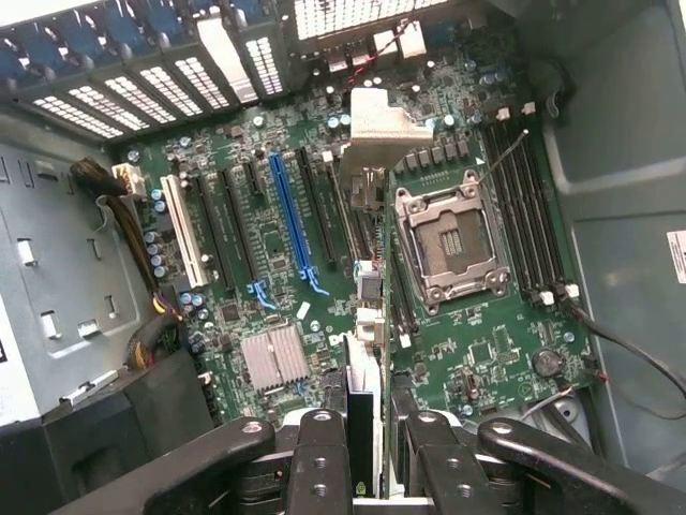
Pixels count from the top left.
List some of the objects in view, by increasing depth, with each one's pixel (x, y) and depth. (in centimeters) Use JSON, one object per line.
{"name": "black cable bundle", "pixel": [676, 378], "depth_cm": 25.1}
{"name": "black cable bundle", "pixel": [157, 337], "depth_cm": 26.8}
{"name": "silver heatsink", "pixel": [276, 357], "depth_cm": 32.6}
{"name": "green motherboard", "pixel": [483, 352], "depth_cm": 33.8}
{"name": "black cable bundle", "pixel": [562, 424], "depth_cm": 35.6}
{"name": "black cable bundle", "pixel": [584, 396], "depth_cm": 35.6}

